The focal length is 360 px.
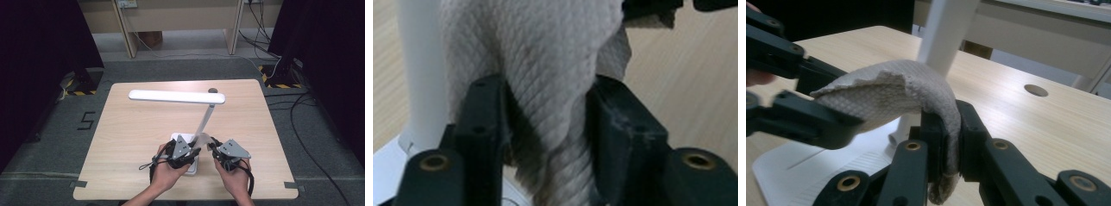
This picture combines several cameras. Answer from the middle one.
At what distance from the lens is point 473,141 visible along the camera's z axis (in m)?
0.07

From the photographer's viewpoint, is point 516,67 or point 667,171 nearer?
point 667,171

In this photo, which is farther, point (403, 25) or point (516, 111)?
point (403, 25)

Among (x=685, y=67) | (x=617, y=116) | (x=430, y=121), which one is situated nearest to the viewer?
(x=617, y=116)

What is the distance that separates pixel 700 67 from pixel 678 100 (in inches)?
1.51

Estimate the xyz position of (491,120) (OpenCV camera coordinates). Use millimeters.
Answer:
(-14, 4, 77)

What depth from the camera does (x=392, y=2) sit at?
341 mm

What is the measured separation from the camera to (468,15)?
12.0cm

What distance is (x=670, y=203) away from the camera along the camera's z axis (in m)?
0.07

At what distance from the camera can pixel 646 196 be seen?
0.248 feet

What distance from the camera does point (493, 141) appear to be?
72 millimetres

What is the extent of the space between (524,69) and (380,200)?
145 mm

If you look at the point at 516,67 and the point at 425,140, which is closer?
the point at 516,67

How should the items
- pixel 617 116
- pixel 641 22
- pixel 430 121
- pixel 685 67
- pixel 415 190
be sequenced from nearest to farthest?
pixel 415 190 < pixel 617 116 < pixel 641 22 < pixel 430 121 < pixel 685 67

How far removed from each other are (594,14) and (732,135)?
183 mm

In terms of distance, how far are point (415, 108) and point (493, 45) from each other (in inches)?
2.82

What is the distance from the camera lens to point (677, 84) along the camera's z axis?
0.870 ft

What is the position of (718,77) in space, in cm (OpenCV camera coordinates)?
(11.5, -1.9, 26.9)

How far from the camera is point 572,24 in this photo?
3.52 inches

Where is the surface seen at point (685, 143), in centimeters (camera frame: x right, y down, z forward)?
(7.9, 2.4, 23.4)

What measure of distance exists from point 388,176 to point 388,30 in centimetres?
16.6

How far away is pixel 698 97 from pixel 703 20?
0.09 metres

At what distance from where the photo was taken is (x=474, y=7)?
0.12 meters
